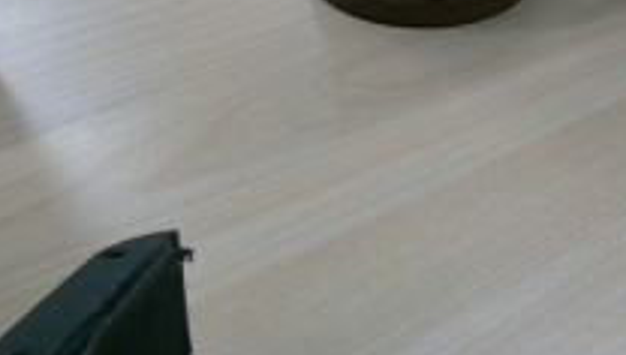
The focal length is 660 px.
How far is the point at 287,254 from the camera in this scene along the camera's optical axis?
7.60 inches

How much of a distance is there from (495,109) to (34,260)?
0.16 m

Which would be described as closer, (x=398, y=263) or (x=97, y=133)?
(x=398, y=263)

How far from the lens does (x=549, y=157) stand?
0.22 metres

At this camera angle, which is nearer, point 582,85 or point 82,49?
point 582,85

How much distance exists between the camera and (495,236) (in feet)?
0.63

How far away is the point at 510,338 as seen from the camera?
165 millimetres

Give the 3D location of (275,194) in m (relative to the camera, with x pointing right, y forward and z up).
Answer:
(-0.011, 0.214, -0.006)

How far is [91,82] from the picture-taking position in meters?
0.27

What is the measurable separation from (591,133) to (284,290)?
126mm

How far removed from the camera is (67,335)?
2.78 inches

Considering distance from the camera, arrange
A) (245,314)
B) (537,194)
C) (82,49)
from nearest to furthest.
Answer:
1. (245,314)
2. (537,194)
3. (82,49)

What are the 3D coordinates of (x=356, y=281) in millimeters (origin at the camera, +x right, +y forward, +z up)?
(13, 184, -29)

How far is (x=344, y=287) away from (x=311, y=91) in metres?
0.10

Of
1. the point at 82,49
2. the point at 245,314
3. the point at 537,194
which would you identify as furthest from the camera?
the point at 82,49

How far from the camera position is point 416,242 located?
0.19 m

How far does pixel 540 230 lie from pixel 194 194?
110mm

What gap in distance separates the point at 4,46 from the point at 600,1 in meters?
0.27

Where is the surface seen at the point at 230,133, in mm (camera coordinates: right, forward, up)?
(-29, 239, 15)

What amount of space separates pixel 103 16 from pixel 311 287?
7.46 inches

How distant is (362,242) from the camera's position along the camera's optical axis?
19.5 centimetres

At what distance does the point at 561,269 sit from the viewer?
0.18 m

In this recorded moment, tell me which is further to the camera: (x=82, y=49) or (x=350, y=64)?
(x=82, y=49)
